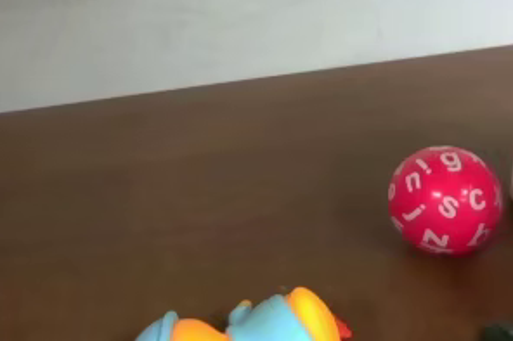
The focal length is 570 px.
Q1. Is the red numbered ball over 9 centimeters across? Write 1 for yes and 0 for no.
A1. 0

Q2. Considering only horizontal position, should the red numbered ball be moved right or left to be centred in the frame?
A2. left

